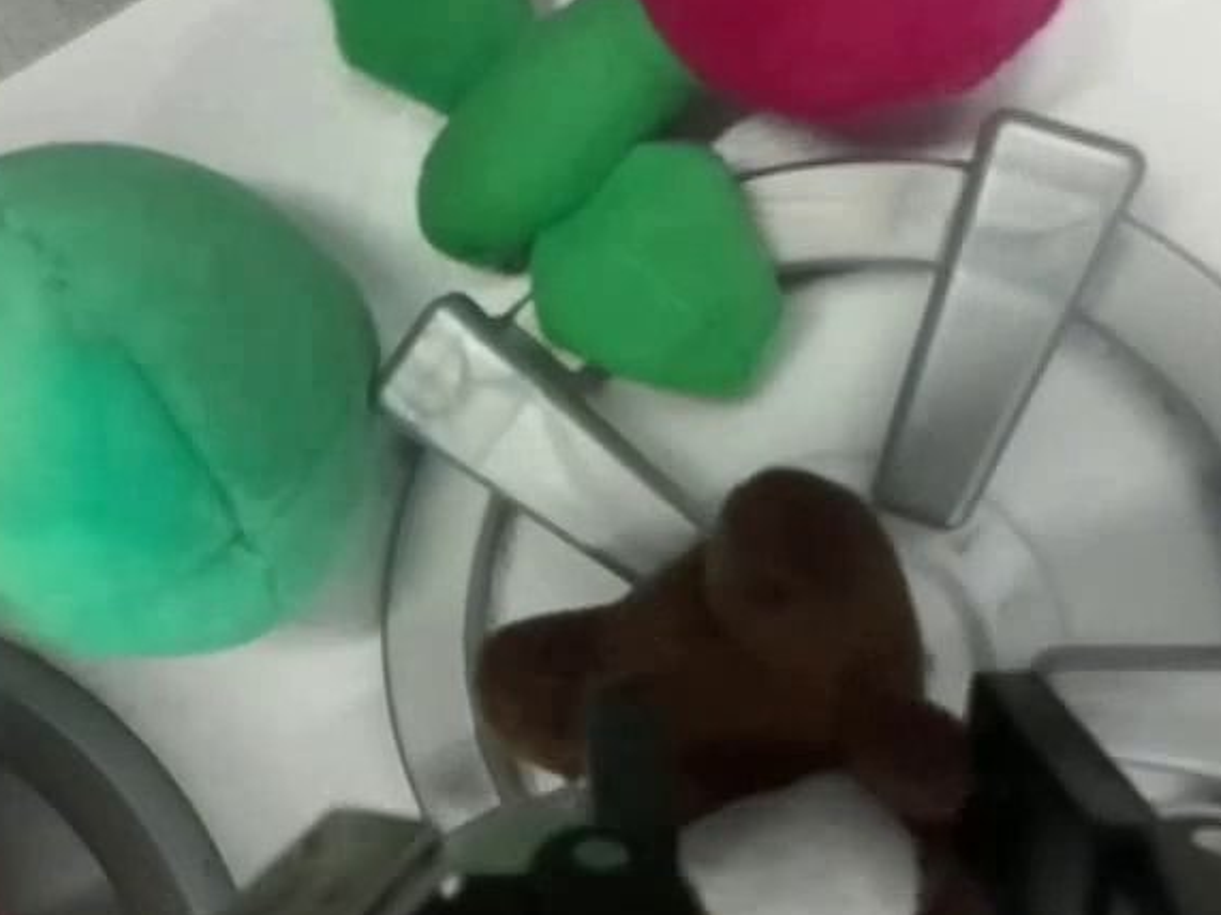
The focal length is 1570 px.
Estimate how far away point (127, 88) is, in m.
0.239
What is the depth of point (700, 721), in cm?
16.9
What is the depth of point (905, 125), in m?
0.205
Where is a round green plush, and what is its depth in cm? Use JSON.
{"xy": [118, 366], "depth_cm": 17.8}
